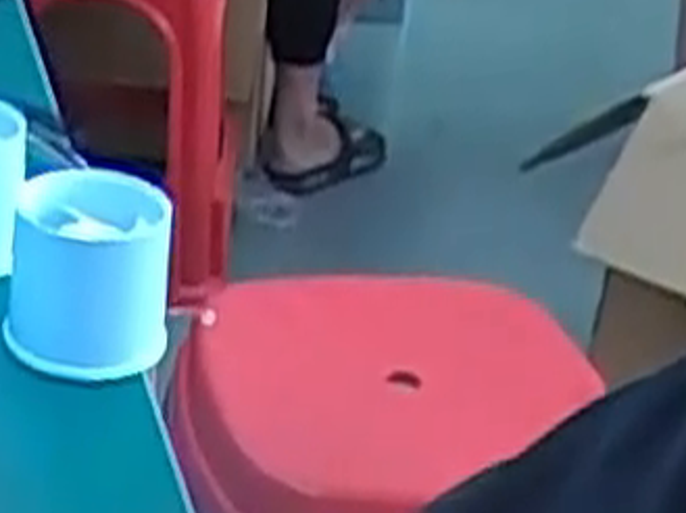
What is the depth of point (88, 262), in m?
0.540
